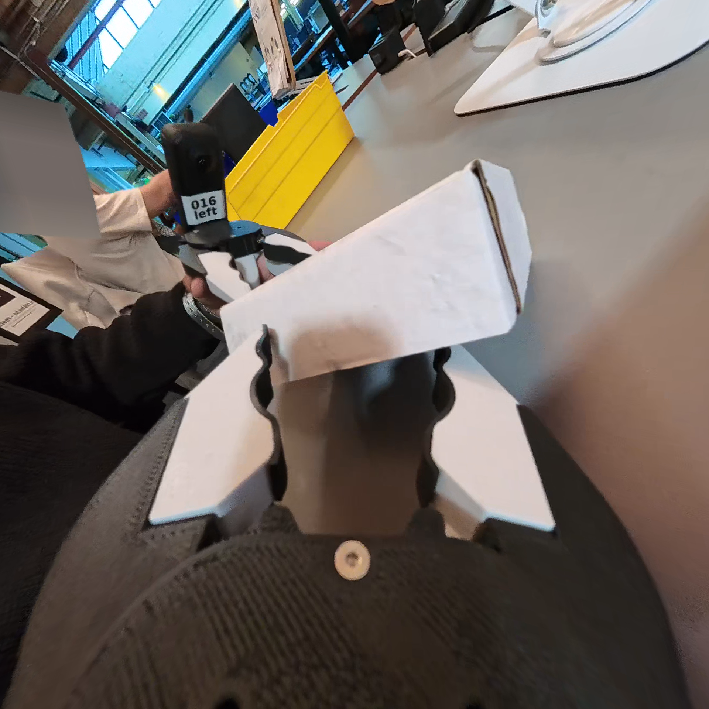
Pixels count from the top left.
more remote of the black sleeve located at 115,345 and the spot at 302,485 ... black sleeve located at 115,345
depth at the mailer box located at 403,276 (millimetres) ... 99
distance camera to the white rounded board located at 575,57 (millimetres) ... 257
